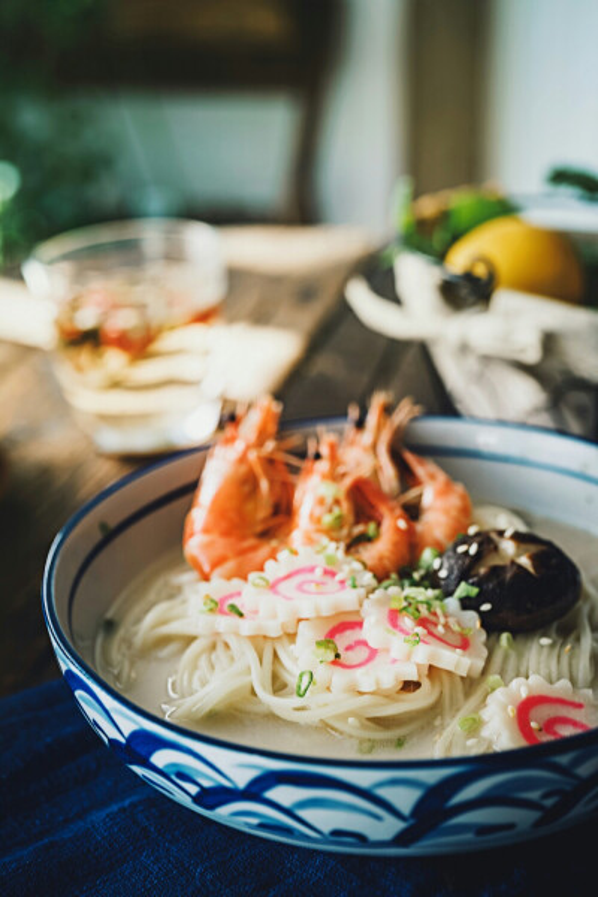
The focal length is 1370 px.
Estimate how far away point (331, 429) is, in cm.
55.3
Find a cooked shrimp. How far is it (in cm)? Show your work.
Pixel: (241, 498)
Edge pixels: (220, 574), (268, 396)
Size in pixels = √((268 − 220)² + (574 − 396)²) = 184 px
Real size ≈ 7.0 cm
Depth = focal length × real size ÷ size in pixels = 1370 × 7.0 ÷ 184 = 52.1 cm
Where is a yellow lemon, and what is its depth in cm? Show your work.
Pixel: (522, 257)
Edge pixels: (458, 239), (582, 277)
Size in pixels = √((582 − 458)² + (277 − 239)²) = 130 px
Real size ≈ 5.8 cm
Depth = focal length × real size ÷ size in pixels = 1370 × 5.8 ÷ 130 = 61.1 cm
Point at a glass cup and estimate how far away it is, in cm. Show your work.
Pixel: (136, 329)
Edge pixels: (118, 222), (154, 452)
Size in pixels = √((154 − 118)² + (452 − 222)²) = 233 px
Real size ≈ 10.5 cm
Depth = focal length × real size ÷ size in pixels = 1370 × 10.5 ÷ 233 = 61.7 cm
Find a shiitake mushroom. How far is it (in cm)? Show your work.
Pixel: (510, 579)
Edge pixels: (441, 561), (579, 595)
Size in pixels = √((579 − 441)² + (595 − 561)²) = 142 px
Real size ≈ 4.7 cm
Depth = focal length × real size ÷ size in pixels = 1370 × 4.7 ÷ 142 = 45.3 cm
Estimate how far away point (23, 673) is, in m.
0.489
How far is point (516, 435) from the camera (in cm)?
52.9
